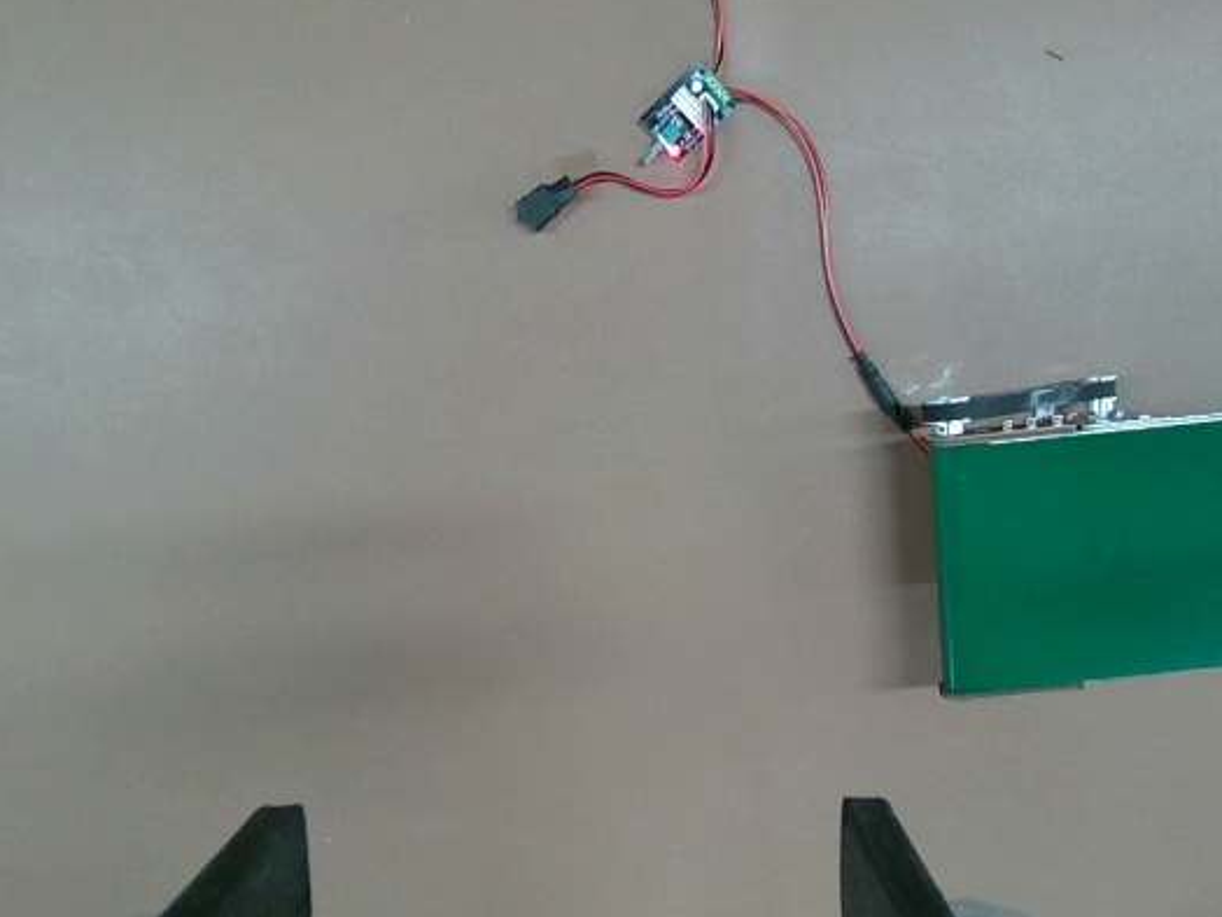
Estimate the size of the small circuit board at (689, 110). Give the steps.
Real size: about 6.4 cm
Endpoints: (642, 158), (720, 80)
Size in pixels = sqrt((720 - 642)^2 + (158 - 80)^2) = 110 px
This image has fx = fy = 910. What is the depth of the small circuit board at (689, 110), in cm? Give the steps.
Depth = focal length * real size / size in pixels = 910 * 6.4 / 110 = 52.9 cm
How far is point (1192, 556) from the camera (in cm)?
51.6
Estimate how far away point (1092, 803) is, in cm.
61.9
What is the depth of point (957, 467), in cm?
51.6
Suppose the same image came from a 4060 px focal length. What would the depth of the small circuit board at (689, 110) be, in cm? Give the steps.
Depth = focal length * real size / size in pixels = 4060 * 6.4 / 110 = 236.2 cm
